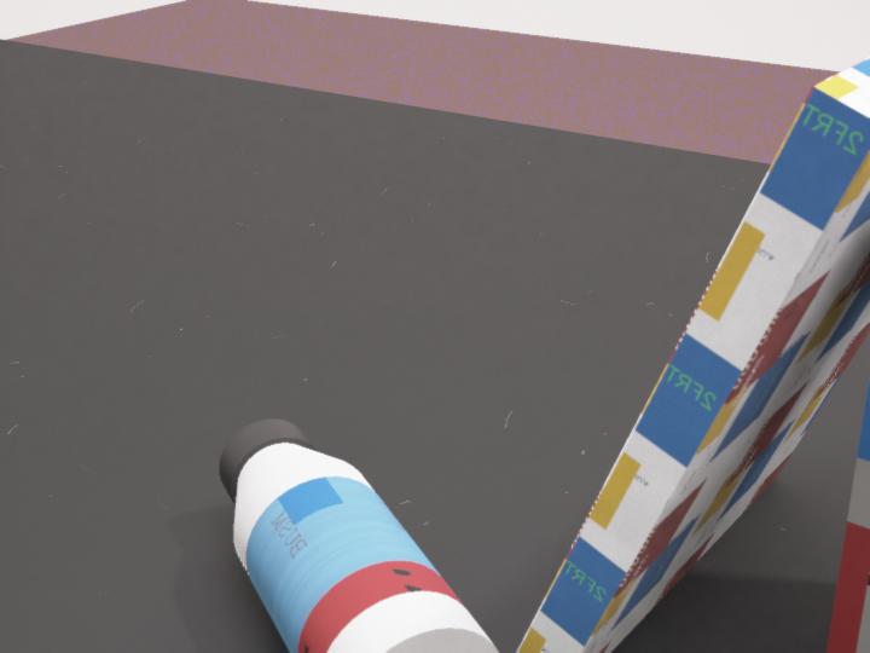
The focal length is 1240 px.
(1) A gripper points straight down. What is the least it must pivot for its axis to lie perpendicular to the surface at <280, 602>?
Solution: 75 deg
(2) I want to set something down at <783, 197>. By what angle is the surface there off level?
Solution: 90 deg
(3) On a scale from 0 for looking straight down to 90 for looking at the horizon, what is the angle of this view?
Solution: 65 deg
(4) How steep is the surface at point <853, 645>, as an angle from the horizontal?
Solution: 90 deg
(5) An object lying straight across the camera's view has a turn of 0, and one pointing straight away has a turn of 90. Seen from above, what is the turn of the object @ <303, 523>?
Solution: 65 deg
